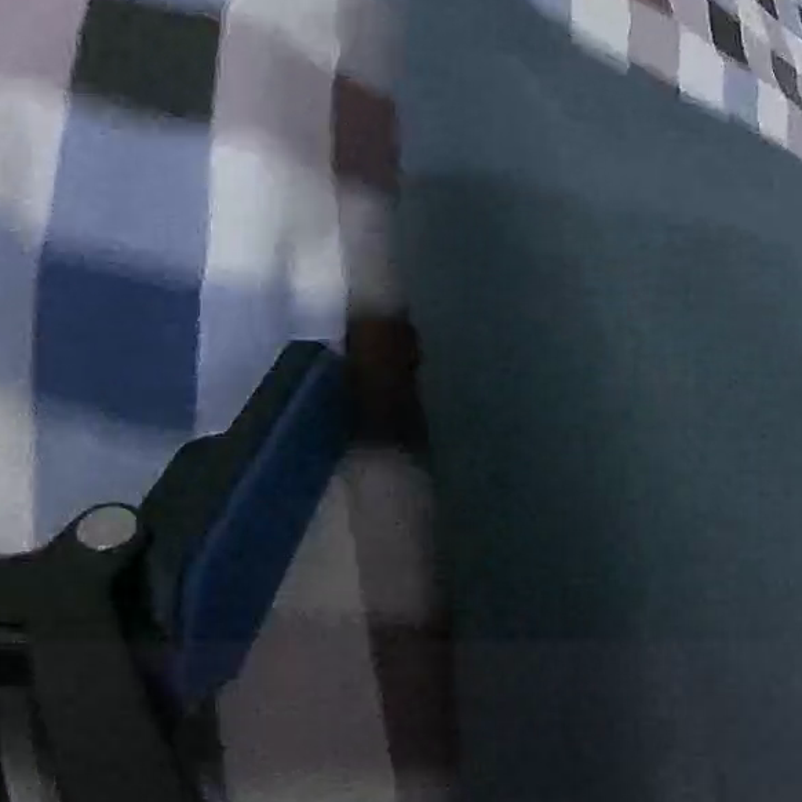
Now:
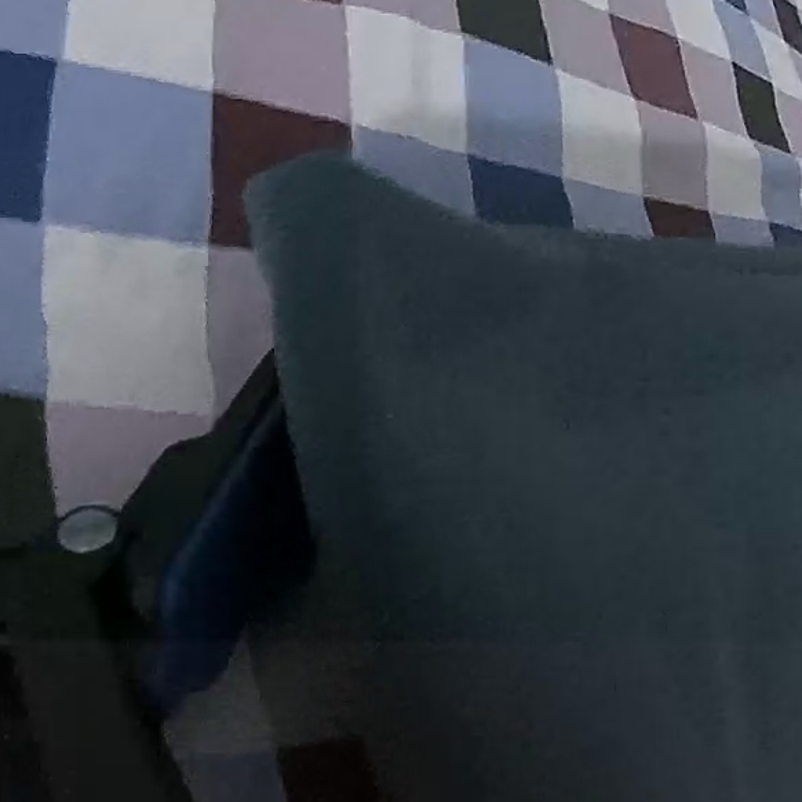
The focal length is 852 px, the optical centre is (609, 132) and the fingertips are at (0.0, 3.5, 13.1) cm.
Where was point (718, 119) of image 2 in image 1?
[691, 27]
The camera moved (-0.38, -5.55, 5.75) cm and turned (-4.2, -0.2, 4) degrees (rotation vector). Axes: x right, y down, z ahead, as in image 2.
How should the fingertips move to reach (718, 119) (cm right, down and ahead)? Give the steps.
Match in image 1: (691, 27)
Lens distortion: small
Corrected for the turn = (691, 27) rotated by (4.2, 0.2, -4) degrees = (685, -43)
Shift in y = -43 - 119 = -162 px
Pixels from centre = -43 - 132 = -175 px
Depth = (focal length × move down - pixels from centre × move ahead) / shift = (852 × (-5.55) - (-175) × 5.75) / (-162) = (-4728.6 - (-1006.25)) / (-162) = -3722.35 / (-162) = 23.0 cm
Right of the camera = (x - centre x) × depth / focal length = (718 - 609) × 23.0 / 852 = 2.9 cm
Down from the camera = (y - centre y) × depth / focal length = (119 - 132) × 23.0 / 852 = -0.4 cm
From the fingertips = (right, down, depth) - fingertips = (2.9, -0.4, 23.0) - (0.0, 3.5, 13.1) = (2.9, -3.9, 9.9) cm
If I closed now, would that point be between the fingertips? no
